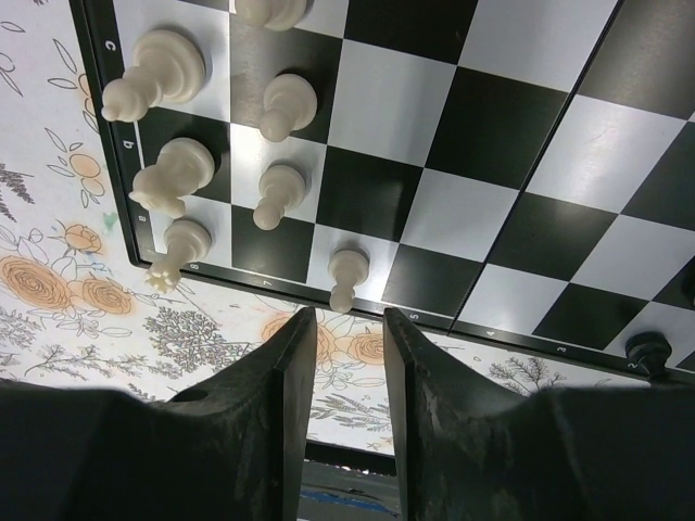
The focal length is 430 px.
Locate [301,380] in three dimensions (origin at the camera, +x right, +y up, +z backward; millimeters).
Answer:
(-13, -30, -112)

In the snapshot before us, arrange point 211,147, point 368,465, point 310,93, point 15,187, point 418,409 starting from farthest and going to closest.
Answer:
point 368,465 > point 15,187 > point 211,147 > point 310,93 > point 418,409

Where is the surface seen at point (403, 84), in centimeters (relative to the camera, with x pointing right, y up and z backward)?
(1.5, 5.1, -11.9)

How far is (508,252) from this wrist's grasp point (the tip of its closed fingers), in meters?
0.063

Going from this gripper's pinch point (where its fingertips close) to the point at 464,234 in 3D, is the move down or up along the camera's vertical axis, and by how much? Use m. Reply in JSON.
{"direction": "up", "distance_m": 0.030}

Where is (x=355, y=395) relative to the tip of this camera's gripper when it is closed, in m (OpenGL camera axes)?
(0.004, -0.059, -0.106)

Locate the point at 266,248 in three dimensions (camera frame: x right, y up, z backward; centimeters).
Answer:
(-3.3, 0.7, -16.7)

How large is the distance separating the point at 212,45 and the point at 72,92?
0.231ft

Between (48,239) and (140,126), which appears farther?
(48,239)

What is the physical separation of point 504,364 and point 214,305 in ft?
0.500

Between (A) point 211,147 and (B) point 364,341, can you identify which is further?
(B) point 364,341

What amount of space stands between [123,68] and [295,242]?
0.257ft

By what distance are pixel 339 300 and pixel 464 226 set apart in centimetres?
5.0

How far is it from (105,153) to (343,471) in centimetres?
27.8

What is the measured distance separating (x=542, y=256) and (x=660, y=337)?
66 mm

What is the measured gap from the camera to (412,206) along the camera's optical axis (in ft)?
0.477

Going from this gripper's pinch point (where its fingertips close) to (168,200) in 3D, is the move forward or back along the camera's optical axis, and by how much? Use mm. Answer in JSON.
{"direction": "back", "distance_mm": 23}

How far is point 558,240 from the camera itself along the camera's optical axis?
14.6 cm

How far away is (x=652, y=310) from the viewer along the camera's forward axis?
16.0 centimetres

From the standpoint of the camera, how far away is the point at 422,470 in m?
0.070

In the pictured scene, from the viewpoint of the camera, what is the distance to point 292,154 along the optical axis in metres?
0.139

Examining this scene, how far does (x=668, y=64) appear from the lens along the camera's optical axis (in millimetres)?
107

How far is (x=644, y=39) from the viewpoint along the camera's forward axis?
0.104 metres

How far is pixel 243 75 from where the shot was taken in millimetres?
124

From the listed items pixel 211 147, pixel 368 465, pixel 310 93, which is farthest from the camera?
pixel 368 465

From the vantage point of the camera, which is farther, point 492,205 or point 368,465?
point 368,465

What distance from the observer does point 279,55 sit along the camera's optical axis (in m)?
0.119
